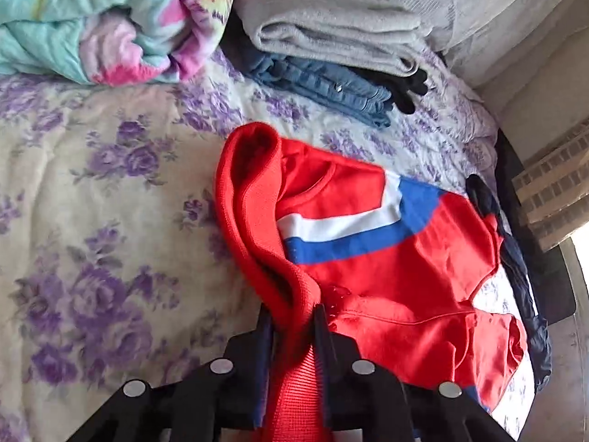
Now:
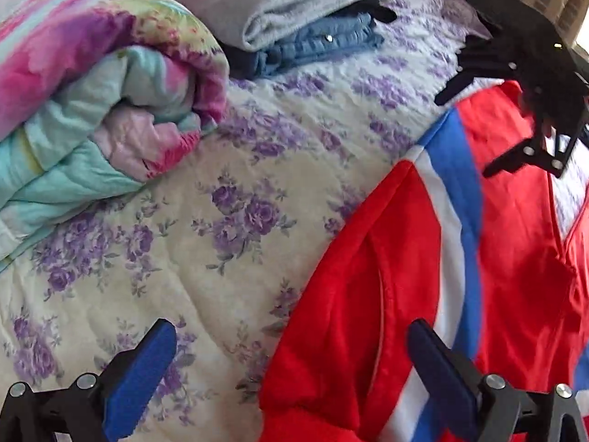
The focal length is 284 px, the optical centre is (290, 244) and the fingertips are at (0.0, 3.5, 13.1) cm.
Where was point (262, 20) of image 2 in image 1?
[287, 30]
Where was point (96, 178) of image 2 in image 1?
[61, 51]
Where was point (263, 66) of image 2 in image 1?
[262, 70]
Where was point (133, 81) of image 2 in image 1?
out of view
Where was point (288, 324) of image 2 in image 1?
[95, 262]
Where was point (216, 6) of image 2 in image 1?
out of view
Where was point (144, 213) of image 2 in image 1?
[69, 104]
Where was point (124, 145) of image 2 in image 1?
[97, 40]
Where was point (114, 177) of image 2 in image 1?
[73, 59]
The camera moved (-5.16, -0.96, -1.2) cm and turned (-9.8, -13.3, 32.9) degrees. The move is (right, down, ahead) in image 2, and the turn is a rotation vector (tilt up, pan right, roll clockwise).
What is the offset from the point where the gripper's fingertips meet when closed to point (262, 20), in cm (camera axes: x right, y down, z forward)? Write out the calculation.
Same point in image 1: (287, 30)
Lens distortion: too large to triangulate
Estimated depth: about 19.2 cm
Right of the camera: about -2.4 cm
Down from the camera: about -19.7 cm
From the fingertips = (right, down, depth) - fingertips = (-2.4, -19.7, 19.2) - (0.0, 3.5, 13.1) = (-2.4, -23.2, 6.1) cm
Between the fingers? no
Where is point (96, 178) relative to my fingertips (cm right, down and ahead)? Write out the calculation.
Same point in image 1: (61, 51)
Lens distortion: significant, but it mostly cancels in the depth
Without the rotation = (61, 51) rotated by (9.8, 13.3, -32.9) degrees = (68, 149)
Shift in y = 149 - 178 = -29 px
Pixels from centre = 149 - 244 = -95 px
Depth = (focal length * move down - pixels from centre * move ahead) / shift = (284 * (-0.96) - (-95) * (-1.2)) / (-29) = (-272.64 - 114) / (-29) = -386.64 / (-29) = 13.3 cm
Right of the camera: about -11.2 cm
Down from the camera: about -3.8 cm
From the fingertips = (right, down, depth) - fingertips = (-11.2, -3.8, 13.3) - (0.0, 3.5, 13.1) = (-11.2, -7.3, 0.2) cm
Between the fingers? no
